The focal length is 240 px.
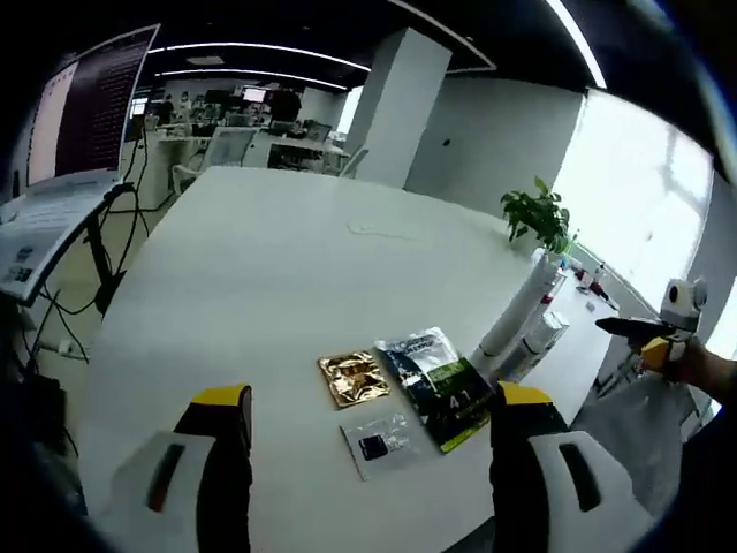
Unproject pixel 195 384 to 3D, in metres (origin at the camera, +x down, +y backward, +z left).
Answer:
(0.105, -0.174, 0.175)

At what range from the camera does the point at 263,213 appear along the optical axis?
52.0cm

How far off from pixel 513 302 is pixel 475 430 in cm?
15.7

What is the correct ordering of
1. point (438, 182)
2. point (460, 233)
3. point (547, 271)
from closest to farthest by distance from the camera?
point (547, 271)
point (460, 233)
point (438, 182)

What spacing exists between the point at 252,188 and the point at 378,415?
0.70 m

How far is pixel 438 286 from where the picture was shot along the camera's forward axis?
0.47 m

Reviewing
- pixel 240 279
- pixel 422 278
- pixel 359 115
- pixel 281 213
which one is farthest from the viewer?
pixel 359 115

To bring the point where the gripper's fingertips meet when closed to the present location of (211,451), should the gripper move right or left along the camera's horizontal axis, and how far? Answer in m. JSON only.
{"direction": "left", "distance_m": 0.048}

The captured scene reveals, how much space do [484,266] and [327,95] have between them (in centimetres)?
637.0

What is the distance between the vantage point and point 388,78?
2120 millimetres

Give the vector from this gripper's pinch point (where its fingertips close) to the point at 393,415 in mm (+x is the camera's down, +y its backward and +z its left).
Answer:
(92, -97, -23)

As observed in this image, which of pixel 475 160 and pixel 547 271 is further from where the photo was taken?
pixel 475 160

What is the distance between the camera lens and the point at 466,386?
0.886 ft

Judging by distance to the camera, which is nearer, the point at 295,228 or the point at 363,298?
the point at 363,298

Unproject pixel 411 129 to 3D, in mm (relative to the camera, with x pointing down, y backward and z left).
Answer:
(-1831, -2624, -476)

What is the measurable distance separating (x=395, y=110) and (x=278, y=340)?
298.1 cm

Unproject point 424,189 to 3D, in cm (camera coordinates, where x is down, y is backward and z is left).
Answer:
(-133.0, -351.5, -77.7)

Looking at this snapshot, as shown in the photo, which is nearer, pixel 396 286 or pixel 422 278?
pixel 396 286

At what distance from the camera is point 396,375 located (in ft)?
0.86

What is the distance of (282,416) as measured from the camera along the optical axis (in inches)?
7.37

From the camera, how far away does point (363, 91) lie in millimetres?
2572

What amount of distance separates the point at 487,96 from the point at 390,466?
3757 mm

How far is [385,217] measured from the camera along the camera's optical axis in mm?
740

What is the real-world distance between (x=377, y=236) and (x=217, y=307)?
409 mm

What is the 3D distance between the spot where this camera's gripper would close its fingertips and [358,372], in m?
0.14

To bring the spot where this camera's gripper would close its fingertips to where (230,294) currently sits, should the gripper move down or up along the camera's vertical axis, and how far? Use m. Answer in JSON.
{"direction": "up", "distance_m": 0.026}

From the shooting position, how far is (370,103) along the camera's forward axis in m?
2.43
